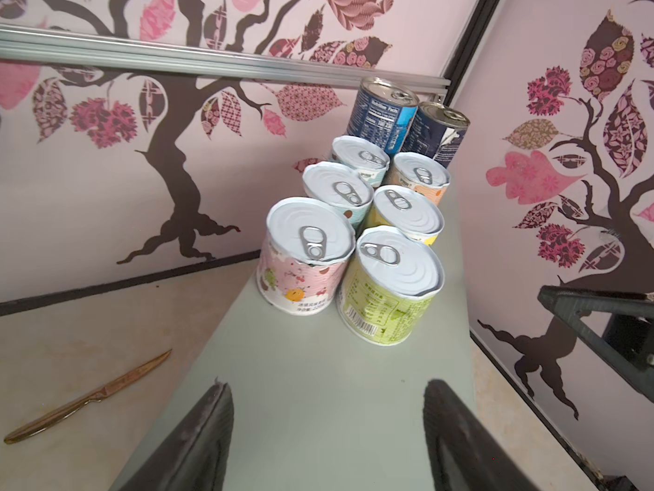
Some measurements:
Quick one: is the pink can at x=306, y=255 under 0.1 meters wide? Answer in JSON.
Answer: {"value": true}
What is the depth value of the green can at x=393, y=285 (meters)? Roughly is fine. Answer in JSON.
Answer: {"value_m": 0.23}
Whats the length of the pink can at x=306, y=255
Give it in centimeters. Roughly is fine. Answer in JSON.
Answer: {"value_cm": 9}
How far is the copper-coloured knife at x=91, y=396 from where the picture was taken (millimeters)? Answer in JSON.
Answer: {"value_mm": 478}
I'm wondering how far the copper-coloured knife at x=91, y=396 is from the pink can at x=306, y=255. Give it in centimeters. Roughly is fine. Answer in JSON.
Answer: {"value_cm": 48}
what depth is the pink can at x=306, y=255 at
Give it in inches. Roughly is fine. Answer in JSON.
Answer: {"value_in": 9}
